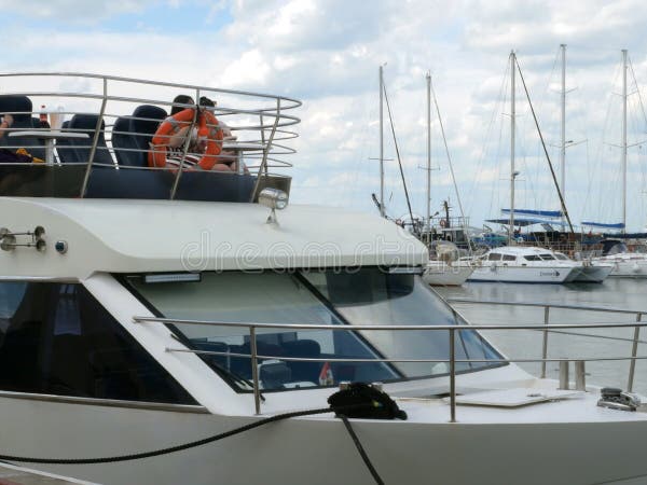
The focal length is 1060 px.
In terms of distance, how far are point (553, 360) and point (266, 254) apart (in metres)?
2.19

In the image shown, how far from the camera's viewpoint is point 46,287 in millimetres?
7084

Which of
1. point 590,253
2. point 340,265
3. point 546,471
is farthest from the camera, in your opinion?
point 590,253

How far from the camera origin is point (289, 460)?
613cm

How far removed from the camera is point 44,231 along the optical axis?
7115mm

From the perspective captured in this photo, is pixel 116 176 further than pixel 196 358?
Yes

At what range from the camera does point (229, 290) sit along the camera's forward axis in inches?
286

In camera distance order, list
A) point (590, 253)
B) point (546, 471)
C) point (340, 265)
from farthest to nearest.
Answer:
point (590, 253) → point (340, 265) → point (546, 471)

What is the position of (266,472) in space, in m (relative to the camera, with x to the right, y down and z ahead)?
(-0.33, 1.35, 6.21)

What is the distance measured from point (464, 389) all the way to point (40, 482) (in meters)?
2.87

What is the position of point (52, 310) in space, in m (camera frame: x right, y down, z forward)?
(-1.80, 0.45, 7.06)

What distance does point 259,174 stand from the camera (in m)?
8.87

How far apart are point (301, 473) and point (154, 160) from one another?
12.0ft

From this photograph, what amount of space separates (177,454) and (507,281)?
53709mm

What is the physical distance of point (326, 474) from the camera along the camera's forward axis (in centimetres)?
608

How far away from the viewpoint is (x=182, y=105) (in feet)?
25.8

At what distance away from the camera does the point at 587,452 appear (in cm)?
605

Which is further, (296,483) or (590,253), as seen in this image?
(590,253)

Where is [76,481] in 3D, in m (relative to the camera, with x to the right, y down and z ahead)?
(-1.42, 1.37, 6.13)

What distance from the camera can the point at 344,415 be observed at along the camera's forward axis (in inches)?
235

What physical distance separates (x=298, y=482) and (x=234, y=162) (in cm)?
426

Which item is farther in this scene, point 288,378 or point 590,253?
point 590,253

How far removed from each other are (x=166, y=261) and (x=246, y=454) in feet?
4.72
